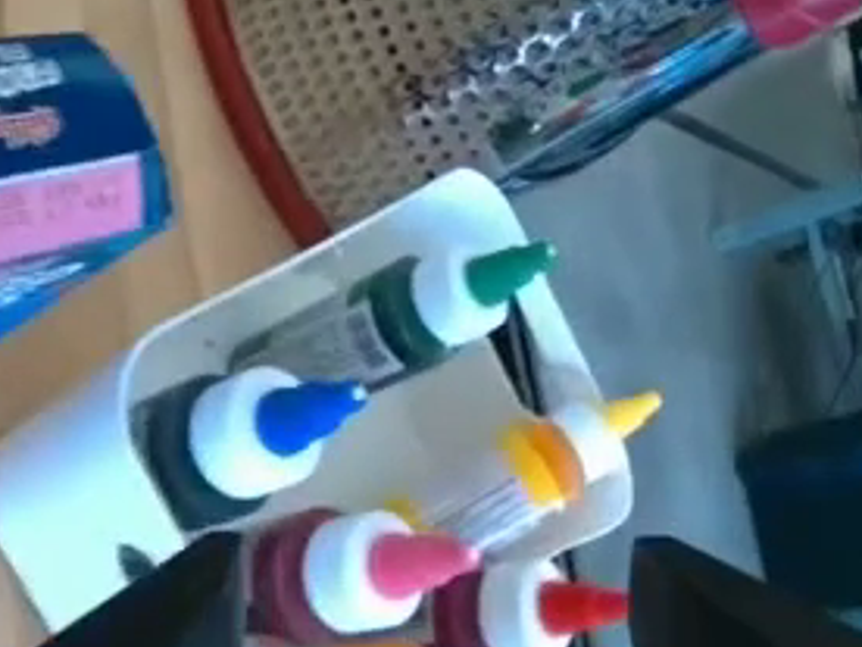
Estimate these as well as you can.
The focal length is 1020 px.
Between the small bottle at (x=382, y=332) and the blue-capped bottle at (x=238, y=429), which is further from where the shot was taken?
the small bottle

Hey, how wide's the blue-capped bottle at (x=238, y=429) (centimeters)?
~2.8 cm

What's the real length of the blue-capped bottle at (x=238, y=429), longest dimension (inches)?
~2.0 in

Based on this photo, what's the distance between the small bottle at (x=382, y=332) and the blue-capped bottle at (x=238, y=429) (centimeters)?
~9.4 cm

